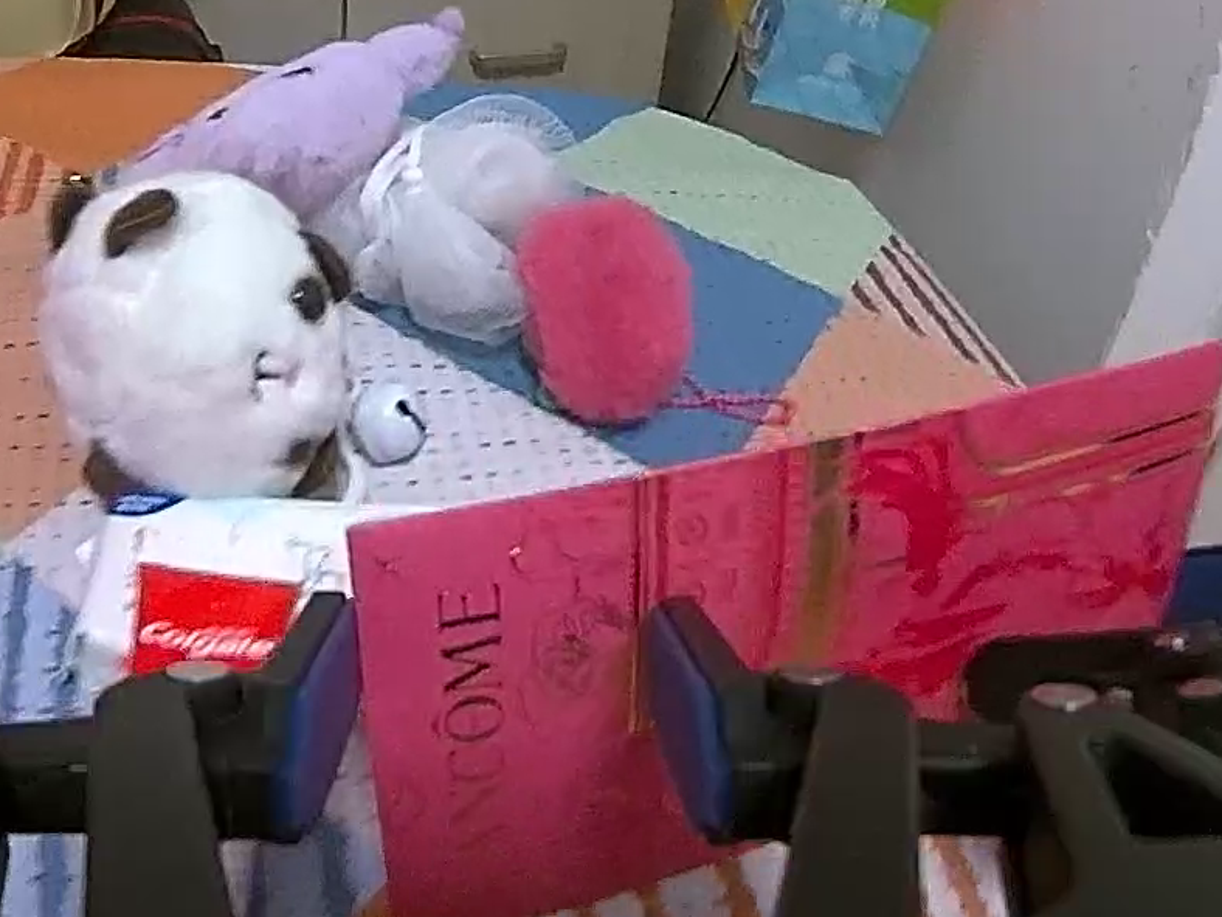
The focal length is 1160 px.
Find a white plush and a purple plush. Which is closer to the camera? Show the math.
White plush: at (186, 323), depth ≈ 23.3 cm
Purple plush: at (307, 126), depth ≈ 30.1 cm
Comparison: 23.3 < 30.1
Closer: white plush
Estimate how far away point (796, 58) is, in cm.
74.2
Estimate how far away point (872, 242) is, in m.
0.421
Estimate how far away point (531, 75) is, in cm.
116.9
